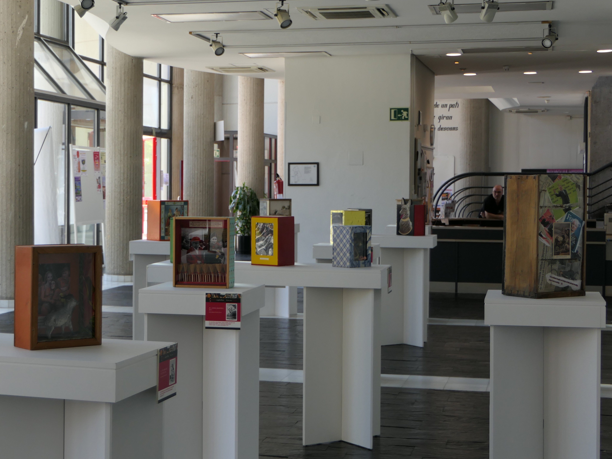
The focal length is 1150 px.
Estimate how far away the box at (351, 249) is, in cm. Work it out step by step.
Edge pixels: (351, 225), (351, 268)
True span ≈ 26.1 cm
Span in pixels = 268 - 225 = 43 px
Depth = focal length × true span / span in pixels = 1150 × 26.1 / 43 = 698.0 cm
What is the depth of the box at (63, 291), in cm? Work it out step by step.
Edge pixels: (57, 244), (57, 348)
True span ≈ 30.5 cm
Span in pixels = 348 - 244 = 104 px
Depth = focal length × true span / span in pixels = 1150 × 30.5 / 104 = 337.3 cm
